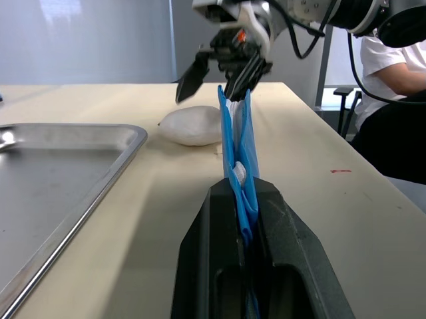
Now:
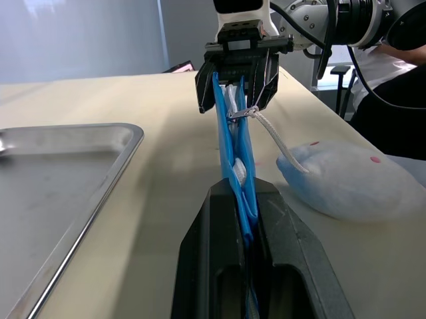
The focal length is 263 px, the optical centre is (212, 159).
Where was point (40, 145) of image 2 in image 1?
[48, 141]
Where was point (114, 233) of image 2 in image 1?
[112, 221]
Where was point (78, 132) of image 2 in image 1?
[85, 130]
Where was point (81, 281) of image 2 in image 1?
[78, 261]
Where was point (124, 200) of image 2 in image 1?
[124, 193]
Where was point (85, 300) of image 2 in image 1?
[81, 277]
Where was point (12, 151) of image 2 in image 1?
[21, 144]
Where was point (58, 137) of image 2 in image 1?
[65, 134]
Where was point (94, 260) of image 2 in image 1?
[91, 244]
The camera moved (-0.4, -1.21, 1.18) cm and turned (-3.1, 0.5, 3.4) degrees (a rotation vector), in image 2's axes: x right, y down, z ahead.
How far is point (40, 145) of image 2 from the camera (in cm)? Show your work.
Same point in image 1: (48, 141)
Lens distortion: small
Corrected for the turn = (48, 141) rotated by (3.1, -0.5, -3.4) degrees = (43, 136)
Parallax in y = 136 - 145 = -9 px, too small to triangulate
Depth ≈ 31.5 cm
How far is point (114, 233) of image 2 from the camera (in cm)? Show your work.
Same point in image 1: (112, 221)
Lens distortion: small
Corrected for the turn = (112, 221) rotated by (3.1, -0.5, -3.4) degrees = (114, 212)
Parallax in y = 212 - 233 = -21 px
Pixels from centre = 212 - 159 = 53 px
Depth = (focal length · move down - pixels from centre · move ahead) / parallax = (263 · (-1.21) - 53 · 1.18) / (-21) = (-318.23 - 62.54) / (-21) = -380.77 / (-21) = 18.1 cm
